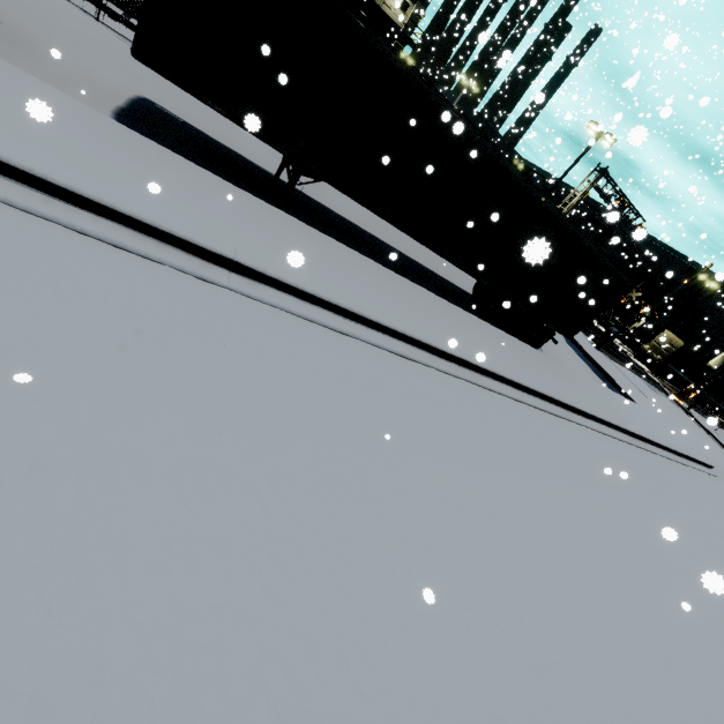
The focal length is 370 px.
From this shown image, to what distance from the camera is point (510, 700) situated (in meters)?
3.25

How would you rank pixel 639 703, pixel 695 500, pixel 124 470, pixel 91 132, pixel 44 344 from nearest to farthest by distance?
1. pixel 124 470
2. pixel 44 344
3. pixel 639 703
4. pixel 91 132
5. pixel 695 500

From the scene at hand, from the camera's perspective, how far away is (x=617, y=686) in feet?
13.6

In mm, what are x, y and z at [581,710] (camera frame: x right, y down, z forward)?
(2144, 3402, 3619)

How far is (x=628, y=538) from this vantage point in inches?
279

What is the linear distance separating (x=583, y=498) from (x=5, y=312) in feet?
29.0

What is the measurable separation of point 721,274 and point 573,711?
27.0 feet

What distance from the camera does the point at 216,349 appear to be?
4.14 meters

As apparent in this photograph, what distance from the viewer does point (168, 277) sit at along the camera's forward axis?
14.8ft

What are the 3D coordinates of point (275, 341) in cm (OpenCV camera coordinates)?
(-114, -28, 488)

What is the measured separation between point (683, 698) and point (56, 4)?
17928 millimetres

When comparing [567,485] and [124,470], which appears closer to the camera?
[124,470]

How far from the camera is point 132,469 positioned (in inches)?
109

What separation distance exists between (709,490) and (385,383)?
1726 centimetres

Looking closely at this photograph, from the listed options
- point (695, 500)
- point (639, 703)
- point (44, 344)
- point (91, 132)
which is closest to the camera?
point (44, 344)

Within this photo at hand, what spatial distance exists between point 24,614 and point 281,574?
1.49m

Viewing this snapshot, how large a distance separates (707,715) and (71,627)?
7227 mm

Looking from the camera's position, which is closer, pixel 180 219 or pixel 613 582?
pixel 180 219

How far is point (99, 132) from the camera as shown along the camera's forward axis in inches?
216

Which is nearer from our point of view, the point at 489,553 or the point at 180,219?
the point at 489,553

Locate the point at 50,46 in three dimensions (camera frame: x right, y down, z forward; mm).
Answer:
(-6619, -6704, 7842)

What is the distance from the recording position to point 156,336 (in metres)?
3.75

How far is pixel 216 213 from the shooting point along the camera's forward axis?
5881 mm
